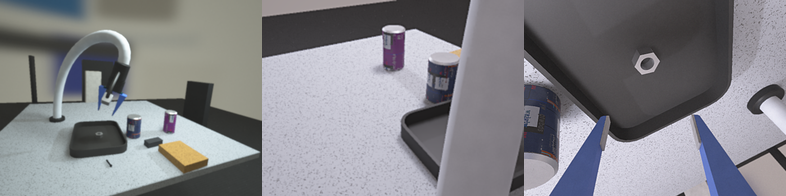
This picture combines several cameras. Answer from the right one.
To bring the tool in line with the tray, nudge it left.
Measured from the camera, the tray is 22.7cm away.
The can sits 13.0cm from the gripper's fingertips.
